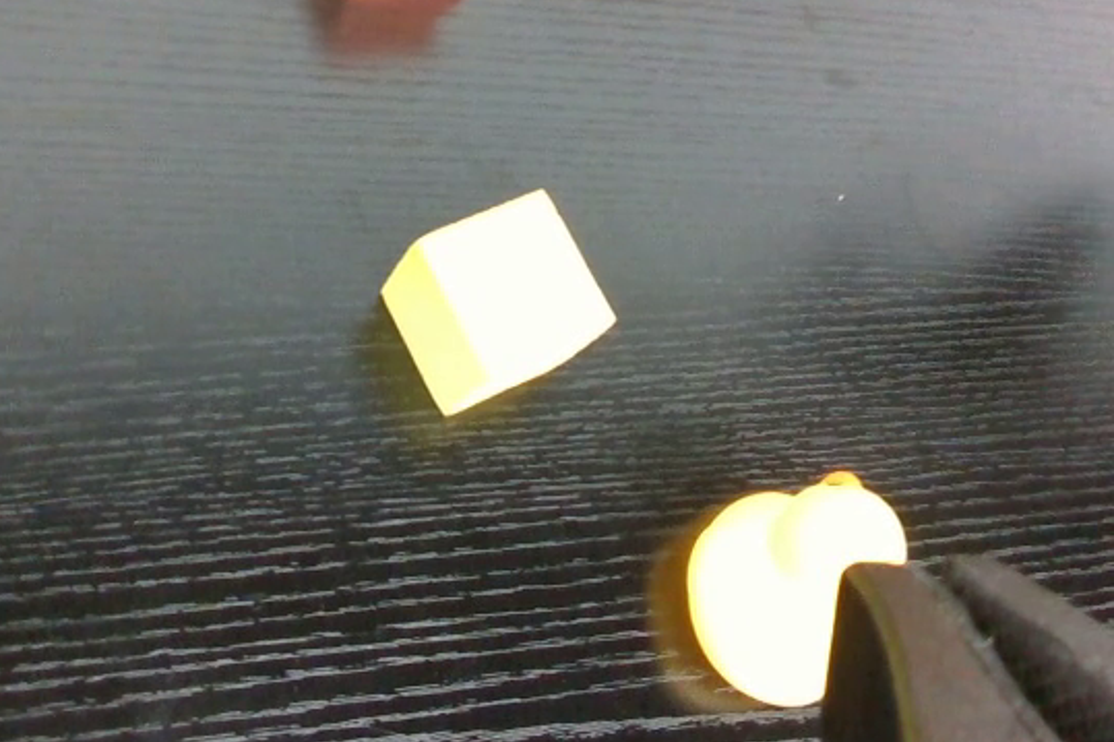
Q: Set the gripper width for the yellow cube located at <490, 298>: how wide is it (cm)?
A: 4.9 centimeters
